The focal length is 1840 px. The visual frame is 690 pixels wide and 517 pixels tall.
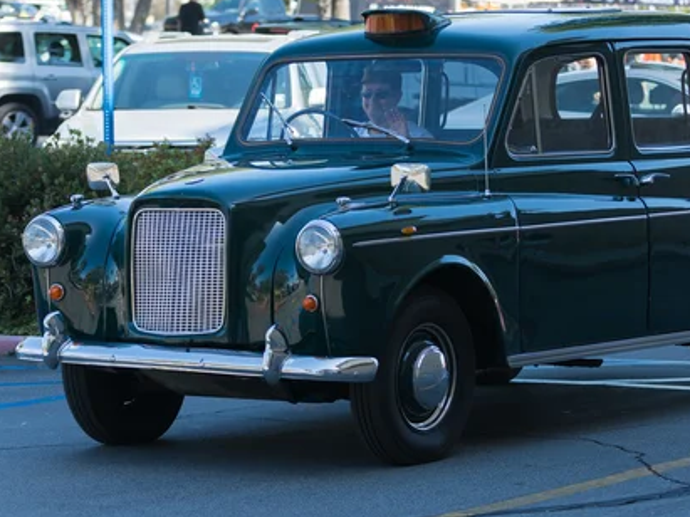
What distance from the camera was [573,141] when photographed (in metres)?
8.72

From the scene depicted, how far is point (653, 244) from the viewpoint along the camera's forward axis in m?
8.82

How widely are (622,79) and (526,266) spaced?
1.33 metres

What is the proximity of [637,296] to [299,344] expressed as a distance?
2.07 meters

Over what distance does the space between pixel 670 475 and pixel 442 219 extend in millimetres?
1438

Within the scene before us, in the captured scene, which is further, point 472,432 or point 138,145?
point 138,145

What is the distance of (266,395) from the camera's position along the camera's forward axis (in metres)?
7.62

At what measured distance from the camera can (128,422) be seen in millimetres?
8489

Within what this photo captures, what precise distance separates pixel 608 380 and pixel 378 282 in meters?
3.32

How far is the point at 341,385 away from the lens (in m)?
7.63

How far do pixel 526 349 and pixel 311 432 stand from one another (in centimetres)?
124

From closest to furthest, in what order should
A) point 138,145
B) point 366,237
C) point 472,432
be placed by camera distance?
1. point 366,237
2. point 472,432
3. point 138,145

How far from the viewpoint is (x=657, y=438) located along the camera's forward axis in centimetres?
852

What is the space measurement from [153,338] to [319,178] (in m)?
0.97

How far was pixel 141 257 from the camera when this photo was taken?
785 cm

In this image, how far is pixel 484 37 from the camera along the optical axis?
8.59 meters

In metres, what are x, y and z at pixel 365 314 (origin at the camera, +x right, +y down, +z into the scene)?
(0.08, 0.23, 7.41)

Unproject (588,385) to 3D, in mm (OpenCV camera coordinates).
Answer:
(1361, 709, 10255)

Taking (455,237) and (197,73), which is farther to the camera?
(197,73)

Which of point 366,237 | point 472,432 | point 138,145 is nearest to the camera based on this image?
point 366,237

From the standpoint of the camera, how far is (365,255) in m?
7.40

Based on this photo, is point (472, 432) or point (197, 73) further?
point (197, 73)

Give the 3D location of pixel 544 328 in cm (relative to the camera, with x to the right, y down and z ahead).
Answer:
(90, 32, 829)
